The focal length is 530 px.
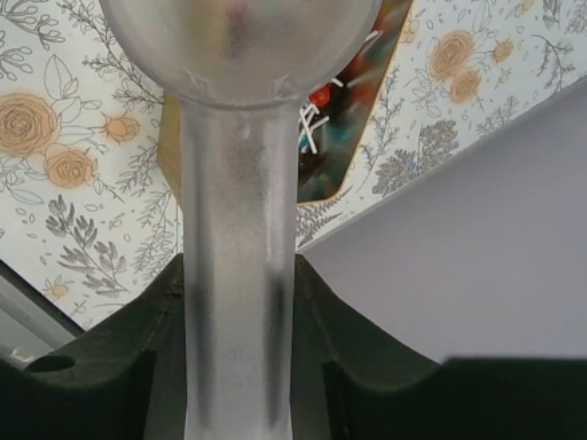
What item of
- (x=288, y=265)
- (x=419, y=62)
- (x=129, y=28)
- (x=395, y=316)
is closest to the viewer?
(x=129, y=28)

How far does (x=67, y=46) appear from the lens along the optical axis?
0.832ft

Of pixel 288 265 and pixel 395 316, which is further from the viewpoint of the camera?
pixel 395 316

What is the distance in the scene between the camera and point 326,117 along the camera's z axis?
13.35 inches

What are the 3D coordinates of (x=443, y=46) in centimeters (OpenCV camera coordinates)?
(10.8, -12.7, 38.7)

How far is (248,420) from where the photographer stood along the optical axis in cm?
12.2

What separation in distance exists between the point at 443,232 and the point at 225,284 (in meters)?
0.411

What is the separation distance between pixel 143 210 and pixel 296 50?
275 millimetres

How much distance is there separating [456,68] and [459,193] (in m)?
0.140

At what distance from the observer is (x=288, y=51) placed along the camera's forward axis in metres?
0.095

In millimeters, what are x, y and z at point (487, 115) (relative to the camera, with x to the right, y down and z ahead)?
(168, -91, 469)

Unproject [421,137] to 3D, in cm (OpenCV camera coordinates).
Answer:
(10.6, -6.9, 44.5)

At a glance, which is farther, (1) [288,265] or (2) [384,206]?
(2) [384,206]

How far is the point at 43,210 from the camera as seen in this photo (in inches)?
12.19

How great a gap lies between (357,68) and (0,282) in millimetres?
270

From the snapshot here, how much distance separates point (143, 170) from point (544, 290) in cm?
33.1

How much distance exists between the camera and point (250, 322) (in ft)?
0.378

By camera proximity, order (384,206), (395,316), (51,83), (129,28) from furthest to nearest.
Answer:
1. (384,206)
2. (395,316)
3. (51,83)
4. (129,28)

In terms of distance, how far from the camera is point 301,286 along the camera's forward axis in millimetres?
116

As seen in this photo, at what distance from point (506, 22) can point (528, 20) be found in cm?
2.5

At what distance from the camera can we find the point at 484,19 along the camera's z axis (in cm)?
39.1

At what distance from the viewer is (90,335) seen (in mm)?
86
